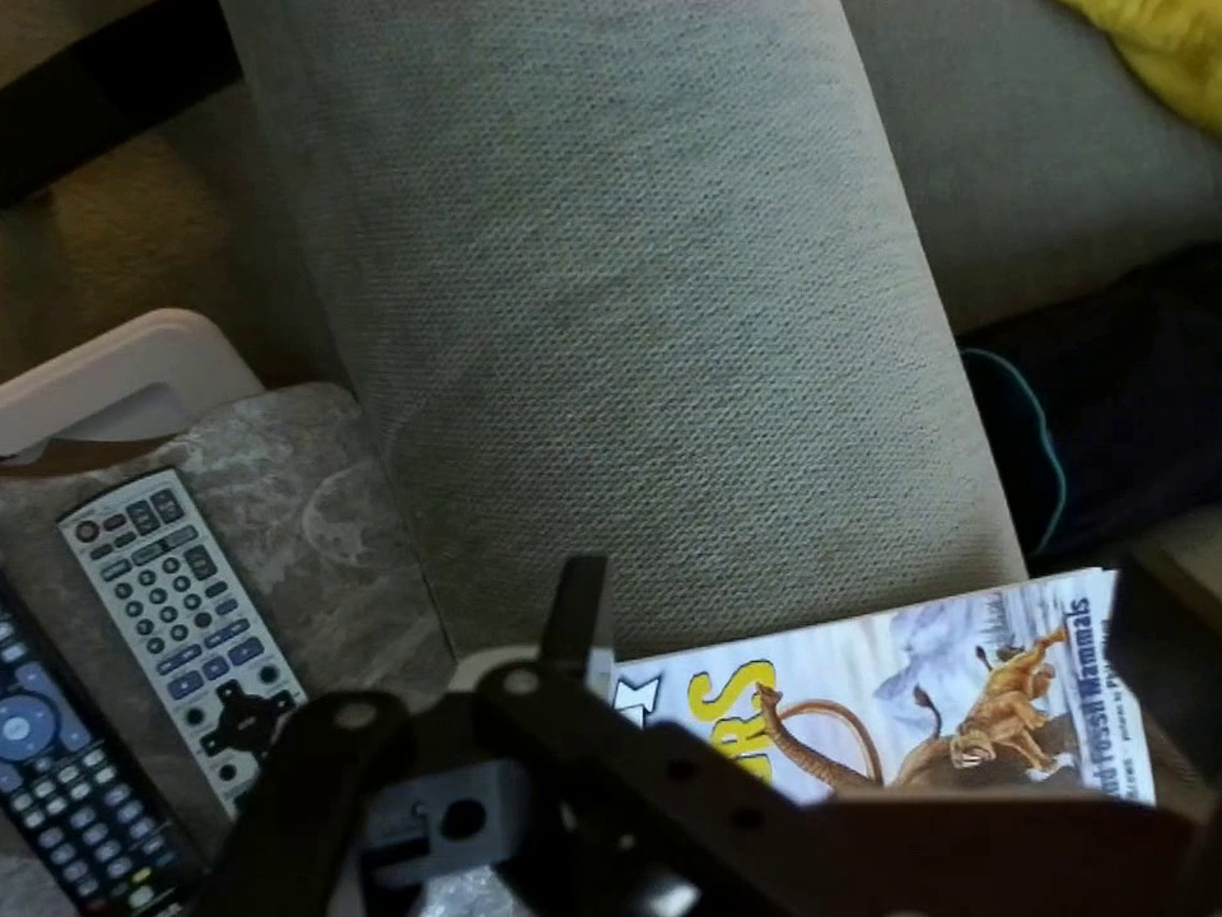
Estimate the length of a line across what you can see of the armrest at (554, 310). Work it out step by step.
True span ≈ 24.9 cm
Edges: (349, 378), (904, 196)
Span in the image = √((904 − 349)² + (378 − 196)²) = 584 px
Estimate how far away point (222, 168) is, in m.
0.93
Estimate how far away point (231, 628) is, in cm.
40.1
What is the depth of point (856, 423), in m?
0.36
